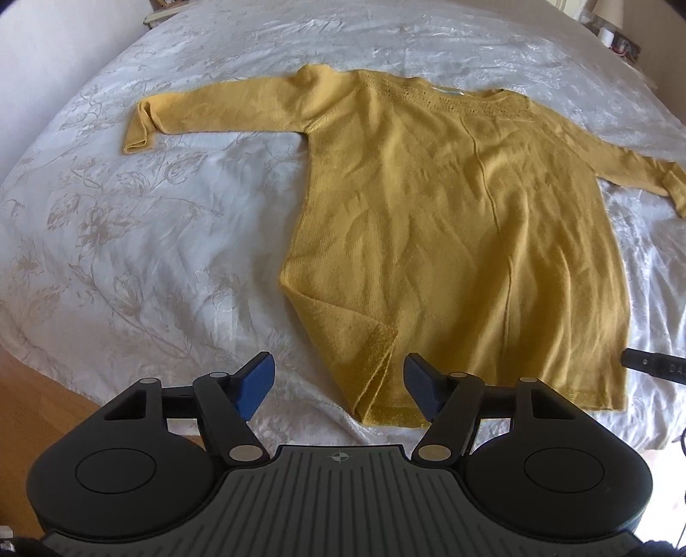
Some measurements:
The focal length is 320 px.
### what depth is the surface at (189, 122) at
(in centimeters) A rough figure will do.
37 cm

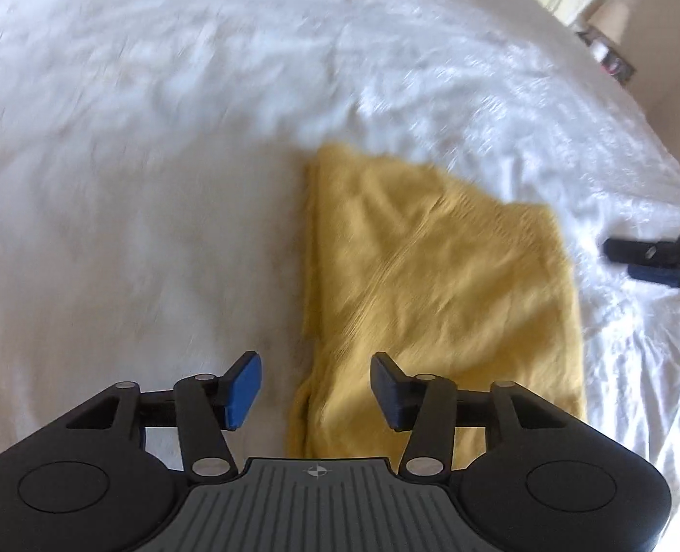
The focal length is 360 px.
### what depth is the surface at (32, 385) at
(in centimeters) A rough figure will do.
13 cm

